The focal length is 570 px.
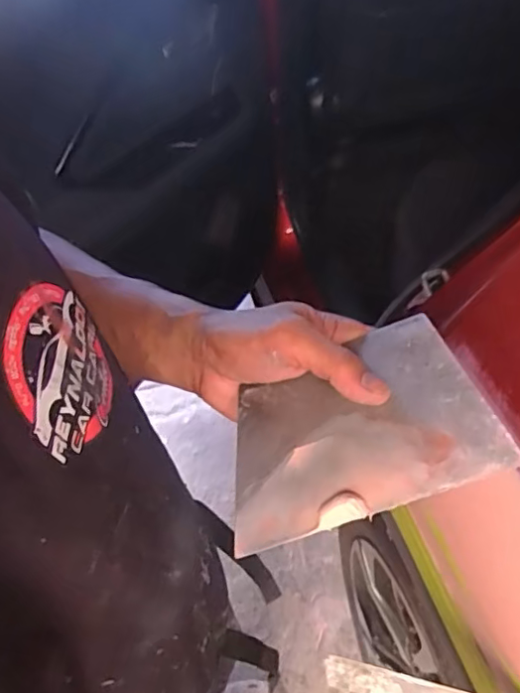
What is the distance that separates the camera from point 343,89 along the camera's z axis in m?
1.475

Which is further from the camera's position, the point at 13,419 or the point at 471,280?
the point at 471,280

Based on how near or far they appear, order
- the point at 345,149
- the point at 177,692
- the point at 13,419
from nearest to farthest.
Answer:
the point at 13,419
the point at 177,692
the point at 345,149

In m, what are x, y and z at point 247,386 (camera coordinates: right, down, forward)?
(-0.006, 0.024, 0.329)

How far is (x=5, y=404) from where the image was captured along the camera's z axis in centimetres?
23.6

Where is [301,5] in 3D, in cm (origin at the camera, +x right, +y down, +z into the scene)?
(8.4, -64.6, 113.2)

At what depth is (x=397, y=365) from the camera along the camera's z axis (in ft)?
0.980

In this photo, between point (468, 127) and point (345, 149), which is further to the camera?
point (345, 149)

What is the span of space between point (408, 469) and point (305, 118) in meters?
1.444

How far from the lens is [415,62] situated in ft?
4.567

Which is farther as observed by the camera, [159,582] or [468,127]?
[468,127]

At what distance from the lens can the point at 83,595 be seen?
27.5cm

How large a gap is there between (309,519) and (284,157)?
1.499 meters

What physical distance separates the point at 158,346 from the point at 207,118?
29.67 inches

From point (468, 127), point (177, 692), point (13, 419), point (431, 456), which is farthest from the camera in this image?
point (468, 127)

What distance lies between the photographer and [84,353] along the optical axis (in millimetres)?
286

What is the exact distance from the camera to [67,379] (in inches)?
10.60

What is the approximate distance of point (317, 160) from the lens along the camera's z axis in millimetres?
1630

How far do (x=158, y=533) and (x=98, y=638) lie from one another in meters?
0.062

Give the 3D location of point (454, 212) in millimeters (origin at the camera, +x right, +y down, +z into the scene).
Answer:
(544, -368, 1571)

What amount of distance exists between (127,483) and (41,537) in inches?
2.32

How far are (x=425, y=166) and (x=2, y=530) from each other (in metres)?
1.513

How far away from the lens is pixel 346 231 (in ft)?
5.606
